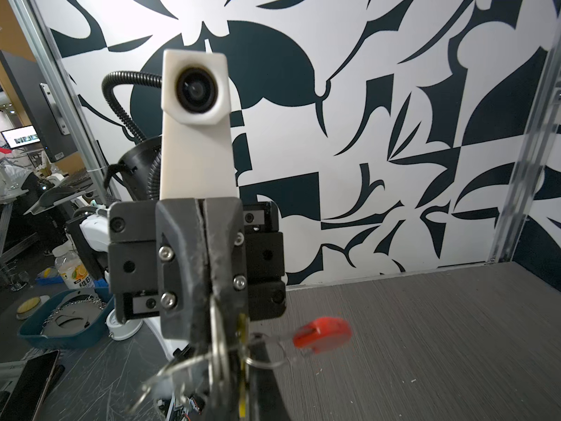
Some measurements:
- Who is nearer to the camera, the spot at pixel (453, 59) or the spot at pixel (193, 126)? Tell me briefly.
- Looks like the spot at pixel (193, 126).
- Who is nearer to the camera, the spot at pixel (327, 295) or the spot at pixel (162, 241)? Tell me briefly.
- Looks like the spot at pixel (162, 241).
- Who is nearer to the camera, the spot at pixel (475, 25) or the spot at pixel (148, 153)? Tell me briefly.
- Looks like the spot at pixel (148, 153).
